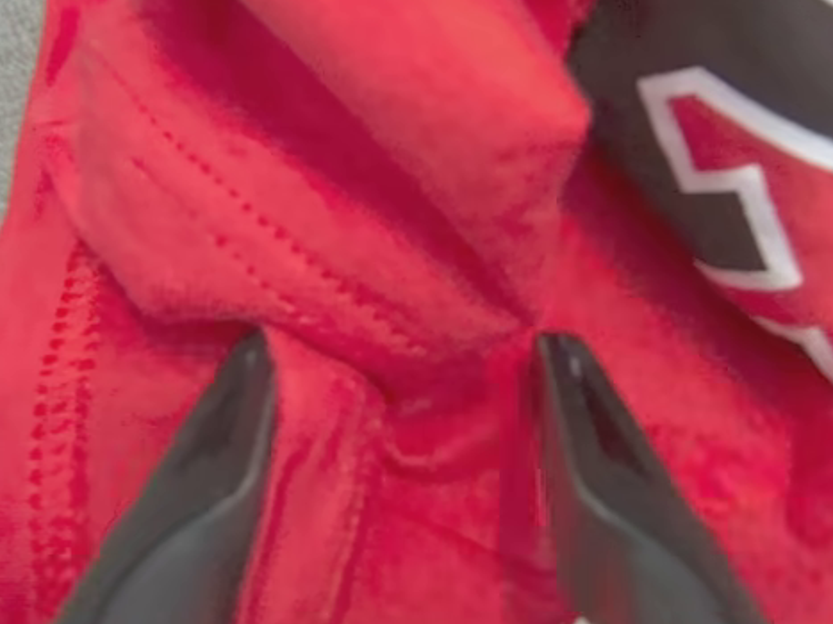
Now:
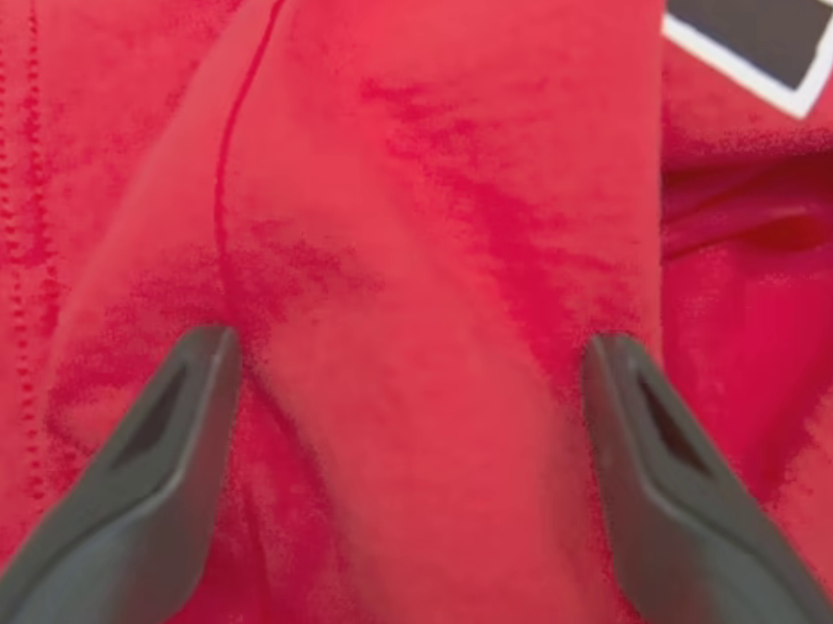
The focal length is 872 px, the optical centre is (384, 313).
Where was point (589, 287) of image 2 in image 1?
moved
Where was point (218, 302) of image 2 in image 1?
moved
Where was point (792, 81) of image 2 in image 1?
moved
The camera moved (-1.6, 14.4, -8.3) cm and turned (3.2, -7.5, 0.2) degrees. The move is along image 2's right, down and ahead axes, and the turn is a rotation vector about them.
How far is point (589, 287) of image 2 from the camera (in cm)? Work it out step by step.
Same point in image 1: it moved, so can't triangulate
Depth ~ 11.0 cm
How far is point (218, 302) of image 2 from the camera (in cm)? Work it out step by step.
Same point in image 1: it moved, so can't triangulate
Depth ~ 11.0 cm
